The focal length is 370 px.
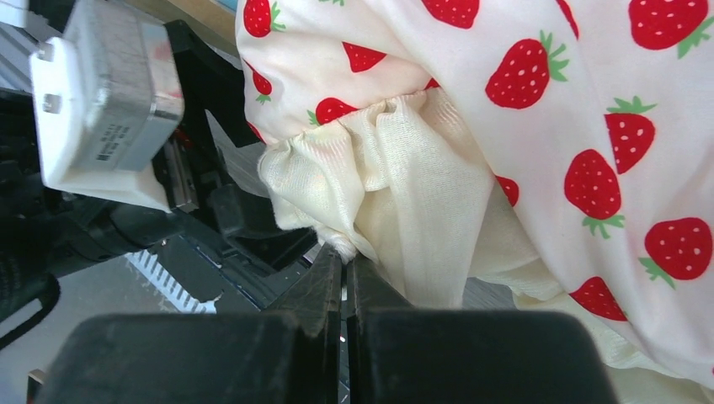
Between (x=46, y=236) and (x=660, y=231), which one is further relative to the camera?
(x=46, y=236)

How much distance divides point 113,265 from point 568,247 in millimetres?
446

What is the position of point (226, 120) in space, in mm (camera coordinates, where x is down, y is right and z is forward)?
(-53, -78, 225)

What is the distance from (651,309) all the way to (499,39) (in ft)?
0.269

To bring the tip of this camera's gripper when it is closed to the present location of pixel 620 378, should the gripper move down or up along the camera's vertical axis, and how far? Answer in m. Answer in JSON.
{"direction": "down", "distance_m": 0.050}

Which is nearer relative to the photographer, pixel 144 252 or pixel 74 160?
pixel 74 160

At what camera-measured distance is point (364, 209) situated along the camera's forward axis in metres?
0.122

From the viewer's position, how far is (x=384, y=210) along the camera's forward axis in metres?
0.119

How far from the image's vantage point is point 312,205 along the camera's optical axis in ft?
0.413

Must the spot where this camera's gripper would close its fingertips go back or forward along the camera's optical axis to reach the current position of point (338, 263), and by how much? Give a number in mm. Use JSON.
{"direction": "back", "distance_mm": 34}

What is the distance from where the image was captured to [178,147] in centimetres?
16.2

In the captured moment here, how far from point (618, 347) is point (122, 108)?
0.595 feet

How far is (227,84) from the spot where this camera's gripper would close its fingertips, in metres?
0.116

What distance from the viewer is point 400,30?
0.096 metres

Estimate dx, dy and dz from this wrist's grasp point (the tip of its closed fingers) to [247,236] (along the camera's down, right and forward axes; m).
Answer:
(-0.006, -0.041, 0.004)

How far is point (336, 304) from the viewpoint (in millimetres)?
86

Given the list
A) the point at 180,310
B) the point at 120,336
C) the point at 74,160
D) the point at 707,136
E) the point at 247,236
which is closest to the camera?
the point at 120,336

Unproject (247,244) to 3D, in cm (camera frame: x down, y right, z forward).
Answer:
(1.8, -5.0, 17.3)

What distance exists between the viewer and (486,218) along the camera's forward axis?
4.81 inches

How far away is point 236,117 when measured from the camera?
224mm

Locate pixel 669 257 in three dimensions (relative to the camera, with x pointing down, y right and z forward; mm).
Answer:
(14, 84, 95)

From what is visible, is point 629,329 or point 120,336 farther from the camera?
point 629,329

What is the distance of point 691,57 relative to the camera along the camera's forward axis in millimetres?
92

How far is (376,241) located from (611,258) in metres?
0.067

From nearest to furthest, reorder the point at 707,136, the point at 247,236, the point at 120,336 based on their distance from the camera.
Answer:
the point at 120,336, the point at 707,136, the point at 247,236

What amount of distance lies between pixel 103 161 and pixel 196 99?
8.6 centimetres
